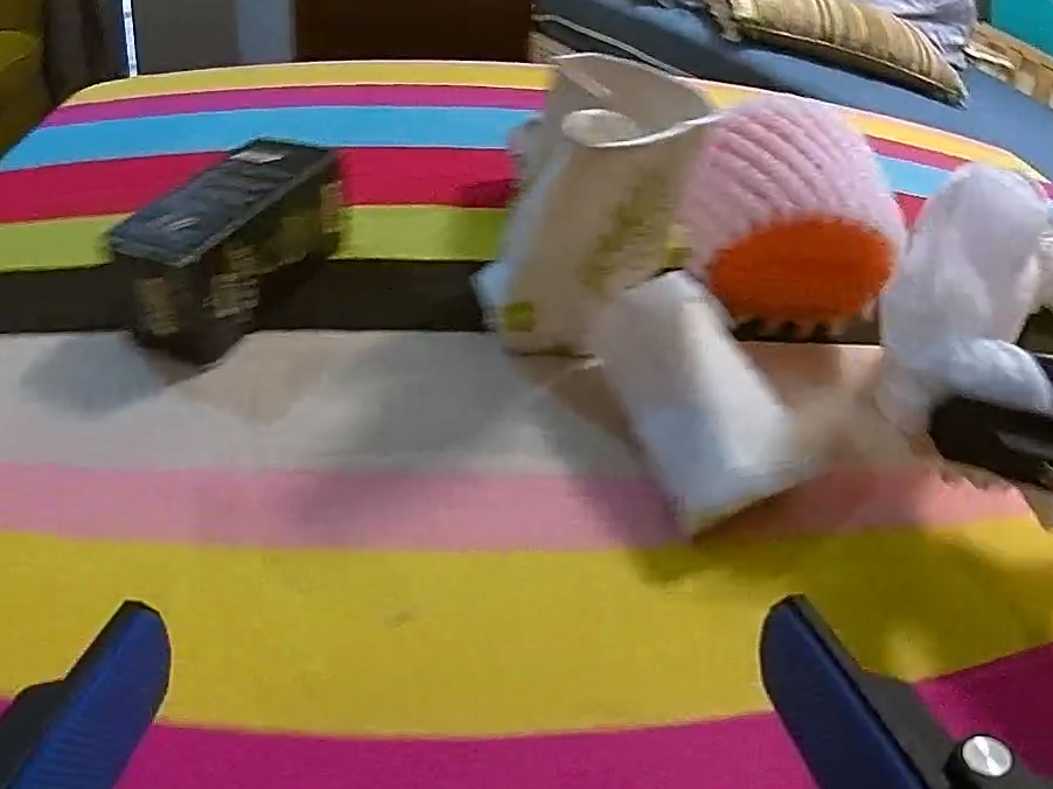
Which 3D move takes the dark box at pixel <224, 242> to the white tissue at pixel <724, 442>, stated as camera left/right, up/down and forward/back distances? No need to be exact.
14 cm right; 6 cm down; 4 cm back.
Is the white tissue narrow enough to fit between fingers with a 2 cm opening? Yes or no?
No.
